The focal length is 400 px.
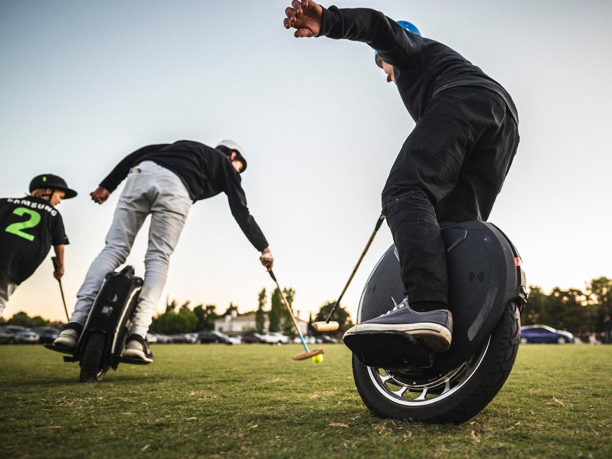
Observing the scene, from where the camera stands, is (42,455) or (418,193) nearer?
(42,455)

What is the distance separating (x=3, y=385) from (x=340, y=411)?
2375 millimetres

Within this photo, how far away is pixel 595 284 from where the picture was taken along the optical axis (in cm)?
7131

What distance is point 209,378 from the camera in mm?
3451

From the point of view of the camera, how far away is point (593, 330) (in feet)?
206

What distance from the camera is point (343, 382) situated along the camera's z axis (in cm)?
312

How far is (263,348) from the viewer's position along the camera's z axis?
19.0 metres

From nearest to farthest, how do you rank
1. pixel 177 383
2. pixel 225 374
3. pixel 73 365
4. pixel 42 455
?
pixel 42 455, pixel 177 383, pixel 225 374, pixel 73 365

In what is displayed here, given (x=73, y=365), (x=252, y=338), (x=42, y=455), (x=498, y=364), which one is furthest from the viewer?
(x=252, y=338)

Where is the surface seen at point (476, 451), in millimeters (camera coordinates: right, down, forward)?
(477, 622, 1132)

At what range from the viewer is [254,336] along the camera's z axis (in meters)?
58.3

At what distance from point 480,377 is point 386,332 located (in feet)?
1.17

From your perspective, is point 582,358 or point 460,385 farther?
point 582,358

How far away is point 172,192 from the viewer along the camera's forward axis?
11.1 ft

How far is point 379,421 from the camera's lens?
1562 mm

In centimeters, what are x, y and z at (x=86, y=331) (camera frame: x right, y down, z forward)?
(-156, 72, 287)

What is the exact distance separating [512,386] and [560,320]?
73368 mm

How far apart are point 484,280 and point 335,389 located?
5.18 feet

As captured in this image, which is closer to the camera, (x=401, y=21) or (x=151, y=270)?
(x=401, y=21)

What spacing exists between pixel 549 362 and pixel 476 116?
557cm

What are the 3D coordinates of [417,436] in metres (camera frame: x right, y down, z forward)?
(0.36, 0.67, 1.30)

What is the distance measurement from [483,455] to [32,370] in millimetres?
4567

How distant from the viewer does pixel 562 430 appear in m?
1.41
